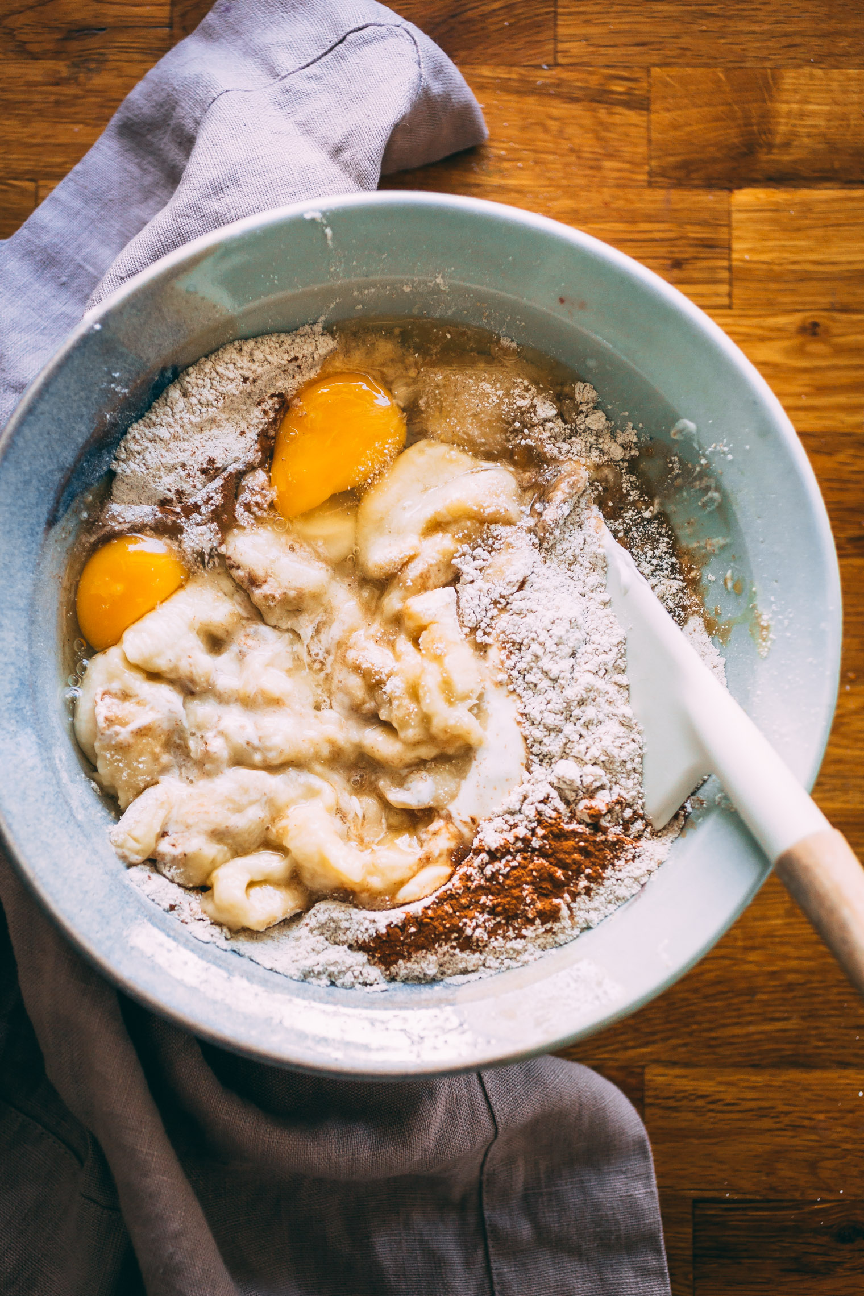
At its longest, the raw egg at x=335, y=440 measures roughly 54 millimetres.
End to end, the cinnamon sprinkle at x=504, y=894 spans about 92 millimetres.
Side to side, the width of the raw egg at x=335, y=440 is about 37 millimetres.
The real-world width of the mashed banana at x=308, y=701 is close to 124 millimetres.
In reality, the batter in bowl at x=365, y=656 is 215 millimetres wide.
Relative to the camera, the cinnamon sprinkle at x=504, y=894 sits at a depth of 347 millimetres.
